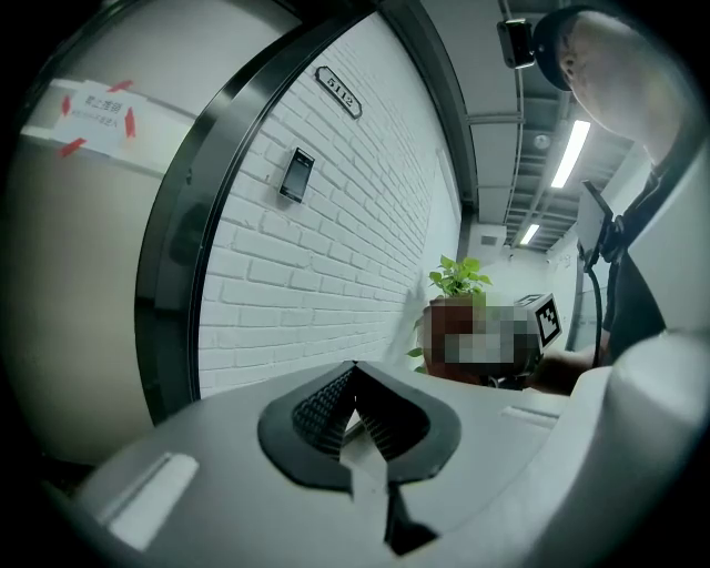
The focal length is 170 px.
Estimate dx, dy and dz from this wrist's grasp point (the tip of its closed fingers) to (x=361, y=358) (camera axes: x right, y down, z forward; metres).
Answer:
(0.026, 0.381, 0.793)

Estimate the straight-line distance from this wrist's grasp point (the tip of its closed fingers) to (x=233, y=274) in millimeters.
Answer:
405

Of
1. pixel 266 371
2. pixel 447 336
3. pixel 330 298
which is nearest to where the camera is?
pixel 447 336

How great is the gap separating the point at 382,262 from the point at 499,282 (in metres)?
5.09

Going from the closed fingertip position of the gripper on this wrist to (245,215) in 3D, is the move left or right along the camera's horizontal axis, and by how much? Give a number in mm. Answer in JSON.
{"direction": "left", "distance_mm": 279}

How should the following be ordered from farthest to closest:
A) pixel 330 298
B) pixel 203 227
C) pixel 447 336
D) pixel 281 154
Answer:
pixel 330 298 > pixel 281 154 > pixel 203 227 > pixel 447 336

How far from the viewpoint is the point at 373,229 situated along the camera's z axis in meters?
0.78

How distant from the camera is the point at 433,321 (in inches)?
8.07

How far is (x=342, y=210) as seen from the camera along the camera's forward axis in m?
0.60

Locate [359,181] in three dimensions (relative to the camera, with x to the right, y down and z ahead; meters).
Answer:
(0.020, -0.426, 0.642)

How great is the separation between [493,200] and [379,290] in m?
3.08

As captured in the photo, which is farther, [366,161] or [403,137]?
[403,137]

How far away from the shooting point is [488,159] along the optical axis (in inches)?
61.32

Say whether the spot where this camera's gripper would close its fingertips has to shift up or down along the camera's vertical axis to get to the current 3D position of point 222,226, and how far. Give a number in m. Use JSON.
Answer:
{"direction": "up", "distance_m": 0.184}

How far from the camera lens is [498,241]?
10.037 ft

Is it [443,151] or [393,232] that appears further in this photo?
[443,151]

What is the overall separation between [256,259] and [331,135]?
19.70 inches

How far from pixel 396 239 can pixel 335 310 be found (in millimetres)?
583

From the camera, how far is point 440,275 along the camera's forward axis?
54.25 inches

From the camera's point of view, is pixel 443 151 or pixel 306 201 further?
pixel 443 151

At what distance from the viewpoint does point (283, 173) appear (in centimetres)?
40.1

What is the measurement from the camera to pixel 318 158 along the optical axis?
0.47 m

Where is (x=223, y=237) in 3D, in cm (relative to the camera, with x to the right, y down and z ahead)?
(-30.8, -10.5, 32.8)

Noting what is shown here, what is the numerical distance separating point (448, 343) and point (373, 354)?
35.76 inches

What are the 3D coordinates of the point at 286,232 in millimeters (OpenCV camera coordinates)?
(-197, -145, 453)

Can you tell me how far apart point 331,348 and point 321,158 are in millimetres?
736

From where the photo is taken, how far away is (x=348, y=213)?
0.63 metres
